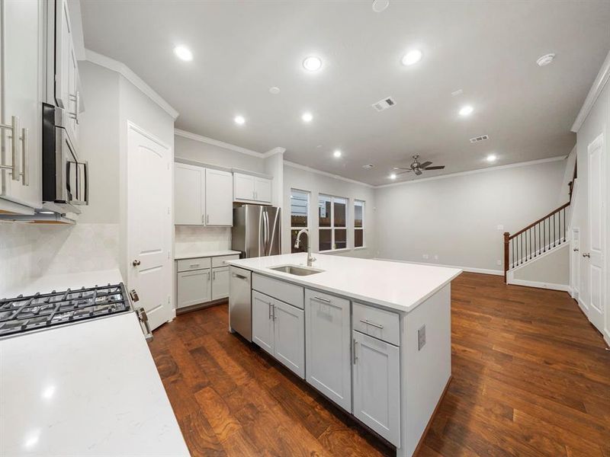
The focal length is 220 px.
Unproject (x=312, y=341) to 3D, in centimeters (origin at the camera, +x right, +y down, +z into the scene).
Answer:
(5, 85, 169)

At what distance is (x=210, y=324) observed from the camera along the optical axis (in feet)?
9.82

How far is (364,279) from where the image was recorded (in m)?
1.70

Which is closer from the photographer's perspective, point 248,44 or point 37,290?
point 37,290

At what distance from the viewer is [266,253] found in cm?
422

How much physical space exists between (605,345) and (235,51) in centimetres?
485

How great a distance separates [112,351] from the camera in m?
0.73

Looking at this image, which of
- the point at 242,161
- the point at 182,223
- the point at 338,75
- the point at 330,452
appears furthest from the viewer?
the point at 242,161

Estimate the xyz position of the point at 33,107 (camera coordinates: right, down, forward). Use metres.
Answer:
(-0.80, -0.36, 0.66)

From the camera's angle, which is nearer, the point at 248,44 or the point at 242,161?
the point at 248,44

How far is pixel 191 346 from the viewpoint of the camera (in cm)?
245

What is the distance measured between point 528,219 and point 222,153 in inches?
284

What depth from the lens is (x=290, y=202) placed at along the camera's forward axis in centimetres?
537

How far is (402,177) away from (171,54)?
6453 mm

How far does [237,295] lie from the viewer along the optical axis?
8.45ft

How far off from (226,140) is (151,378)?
13.6 feet

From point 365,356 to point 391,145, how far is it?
162 inches

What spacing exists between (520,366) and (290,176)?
4.88 metres

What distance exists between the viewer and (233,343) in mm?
2512

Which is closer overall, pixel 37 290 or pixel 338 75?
pixel 37 290

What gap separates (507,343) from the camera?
248 cm

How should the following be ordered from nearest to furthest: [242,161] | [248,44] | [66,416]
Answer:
1. [66,416]
2. [248,44]
3. [242,161]

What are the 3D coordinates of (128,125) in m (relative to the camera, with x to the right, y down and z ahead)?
(-1.88, -1.10, 2.38)
